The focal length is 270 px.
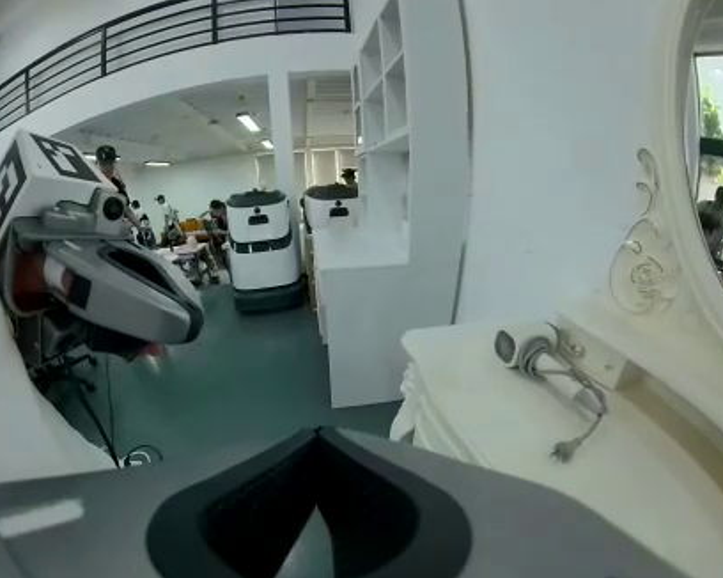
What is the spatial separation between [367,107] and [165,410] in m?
2.155

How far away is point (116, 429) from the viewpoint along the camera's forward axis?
99.7cm

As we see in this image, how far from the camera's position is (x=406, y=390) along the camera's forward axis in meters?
0.623

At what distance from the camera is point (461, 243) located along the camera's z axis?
1123mm

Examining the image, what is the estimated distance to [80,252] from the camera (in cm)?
11.3

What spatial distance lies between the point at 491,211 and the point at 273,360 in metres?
1.521

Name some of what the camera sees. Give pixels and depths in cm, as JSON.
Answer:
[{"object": "dryer", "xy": [528, 348], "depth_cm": 43.1}]

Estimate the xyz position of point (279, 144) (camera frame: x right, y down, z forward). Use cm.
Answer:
(-88.4, -164.9, 274.0)

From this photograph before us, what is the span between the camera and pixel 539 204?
0.710 meters

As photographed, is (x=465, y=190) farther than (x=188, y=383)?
No

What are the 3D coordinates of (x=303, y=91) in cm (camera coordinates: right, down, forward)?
(-71.3, -277.7, 323.4)

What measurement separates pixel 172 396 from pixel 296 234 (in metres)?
1.792

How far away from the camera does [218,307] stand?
2.478 metres

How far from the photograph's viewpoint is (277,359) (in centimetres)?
172.6

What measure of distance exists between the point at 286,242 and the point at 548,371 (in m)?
2.219

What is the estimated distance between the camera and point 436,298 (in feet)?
3.921

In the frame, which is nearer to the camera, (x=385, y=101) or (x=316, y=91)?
(x=385, y=101)

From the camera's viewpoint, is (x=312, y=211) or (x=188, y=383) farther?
(x=312, y=211)
